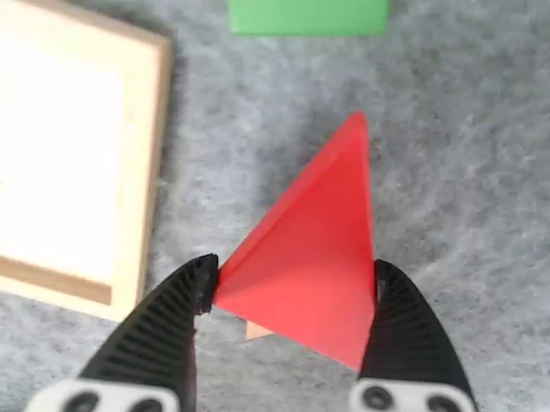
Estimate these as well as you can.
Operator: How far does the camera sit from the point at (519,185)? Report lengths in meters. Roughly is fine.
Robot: 0.12 m
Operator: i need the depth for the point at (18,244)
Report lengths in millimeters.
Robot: 156 mm
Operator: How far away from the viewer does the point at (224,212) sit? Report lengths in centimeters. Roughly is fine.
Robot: 14 cm
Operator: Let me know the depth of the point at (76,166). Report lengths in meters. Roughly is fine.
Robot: 0.13 m
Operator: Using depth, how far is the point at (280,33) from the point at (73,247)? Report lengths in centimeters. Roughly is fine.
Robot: 12 cm
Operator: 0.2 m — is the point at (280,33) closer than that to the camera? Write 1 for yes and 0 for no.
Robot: 1
